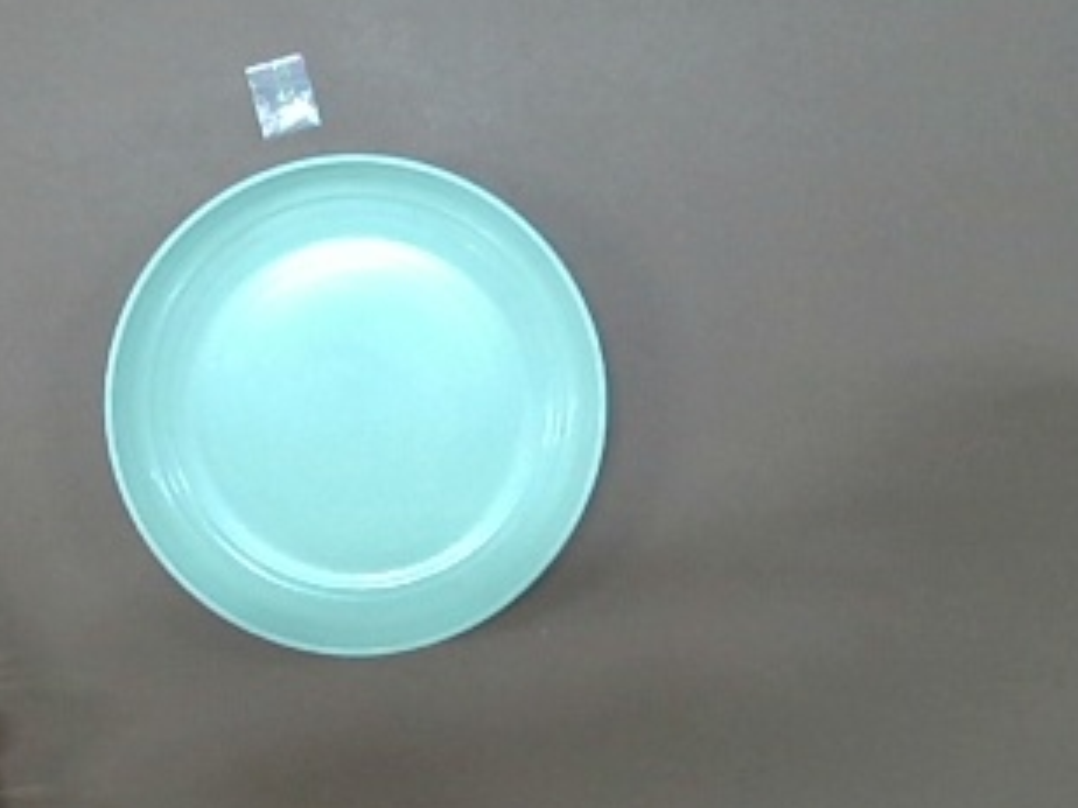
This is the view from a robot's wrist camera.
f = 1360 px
Input: distance from camera to the round pale mint-green plate?
Output: about 547 mm
Input: check: width of the round pale mint-green plate < 400 mm?
Output: yes
